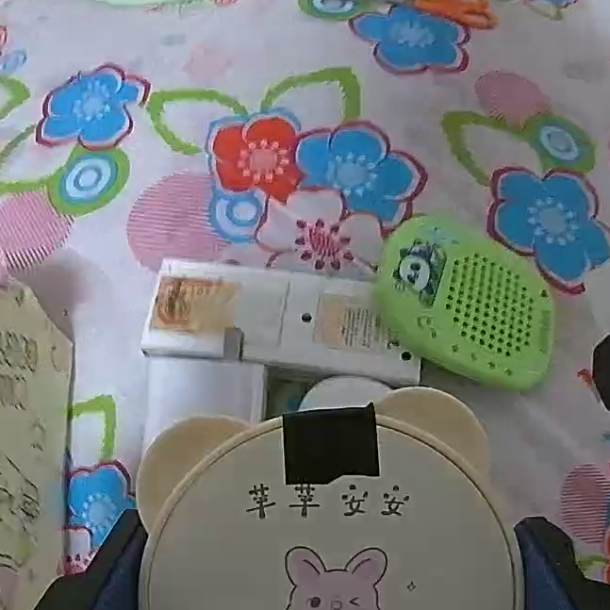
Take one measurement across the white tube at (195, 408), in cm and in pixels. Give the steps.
Real size ≈ 4.6 cm
Edge pixels: (146, 407), (263, 411)
Size in the image = √((263 - 146)² + (411 - 407)²) = 117 px
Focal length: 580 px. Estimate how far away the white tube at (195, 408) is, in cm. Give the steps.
Distance from the camera = focal length × real size / size in the image = 580 × 4.6 / 117 = 22.8 cm
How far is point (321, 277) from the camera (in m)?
0.256
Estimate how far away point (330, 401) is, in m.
0.238
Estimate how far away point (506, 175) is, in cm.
31.0
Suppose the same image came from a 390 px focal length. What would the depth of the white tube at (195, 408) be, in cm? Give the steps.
Distance from the camera = focal length × real size / size in the image = 390 × 4.6 / 117 = 15.3 cm
